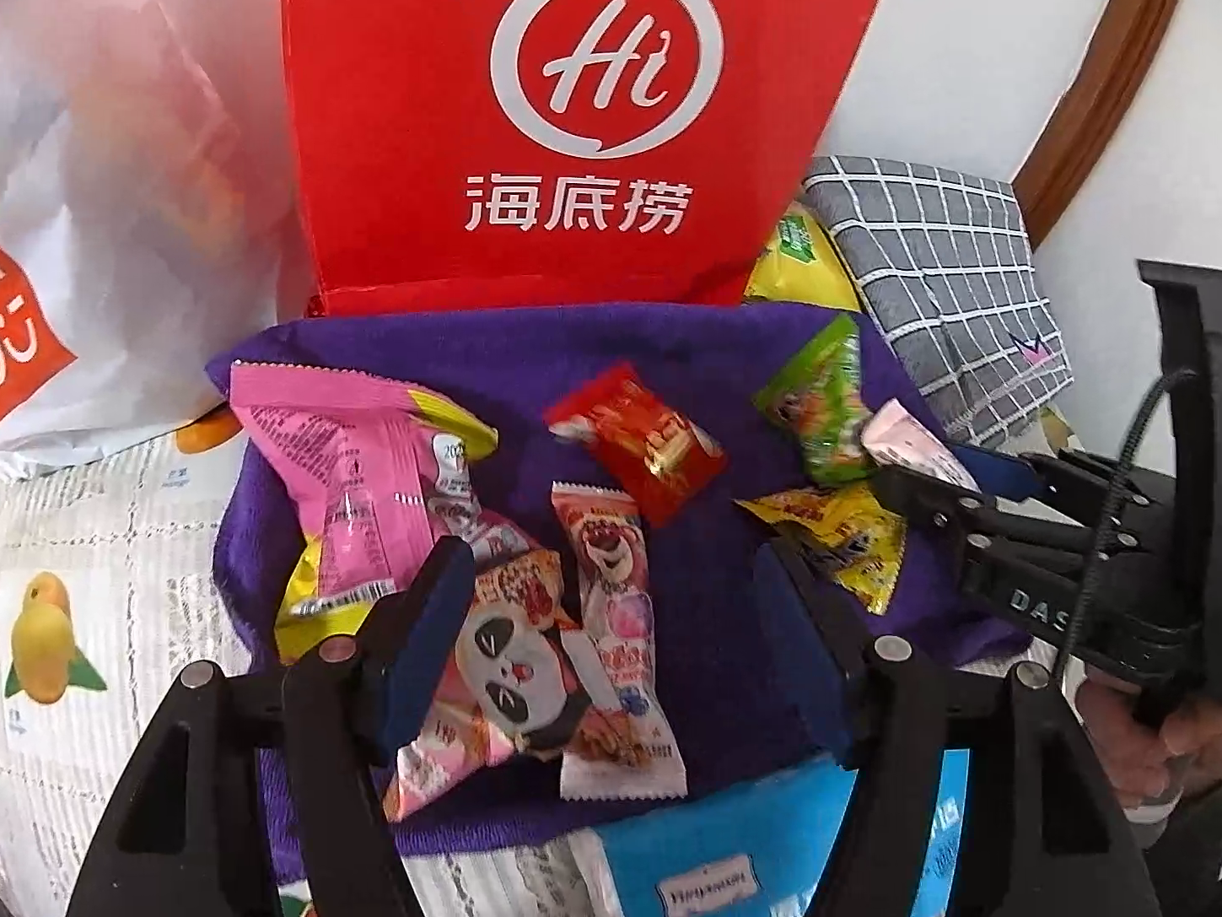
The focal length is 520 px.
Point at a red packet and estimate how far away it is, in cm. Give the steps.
Position in the image: (637, 447)
Edges: (581, 387), (695, 494)
Span in the image = sqrt((695 - 581)^2 + (494 - 387)^2) = 156 px
Real span ≈ 6.8 cm
Distance from the camera = focal length * real span / span in the image = 520 * 6.8 / 156 = 22.7 cm
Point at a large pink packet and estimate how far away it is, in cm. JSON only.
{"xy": [354, 460], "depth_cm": 14.2}
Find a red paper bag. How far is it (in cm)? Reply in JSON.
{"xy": [573, 80], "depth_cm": 15.4}
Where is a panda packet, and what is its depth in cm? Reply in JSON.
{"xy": [506, 662], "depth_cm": 12.8}
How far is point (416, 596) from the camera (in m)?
0.09
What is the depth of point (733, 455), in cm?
24.9
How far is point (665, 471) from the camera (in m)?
0.22
